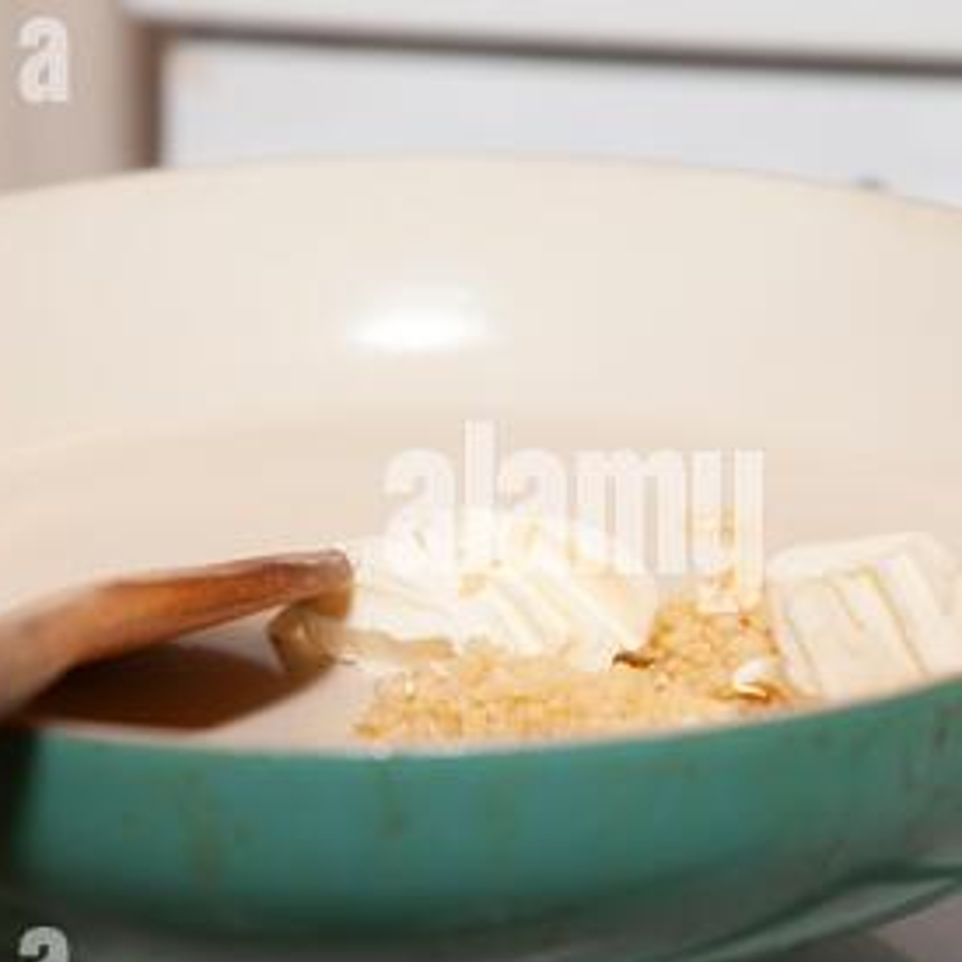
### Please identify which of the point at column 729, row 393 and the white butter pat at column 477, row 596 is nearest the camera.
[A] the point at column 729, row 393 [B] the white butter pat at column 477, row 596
B

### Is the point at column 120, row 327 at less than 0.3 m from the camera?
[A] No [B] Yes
A

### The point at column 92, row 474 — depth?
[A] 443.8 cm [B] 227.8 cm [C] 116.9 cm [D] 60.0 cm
D

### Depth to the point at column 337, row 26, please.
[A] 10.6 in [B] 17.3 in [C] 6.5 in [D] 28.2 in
D

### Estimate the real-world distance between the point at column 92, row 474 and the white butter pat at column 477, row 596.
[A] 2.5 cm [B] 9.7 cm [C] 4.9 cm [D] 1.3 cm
B

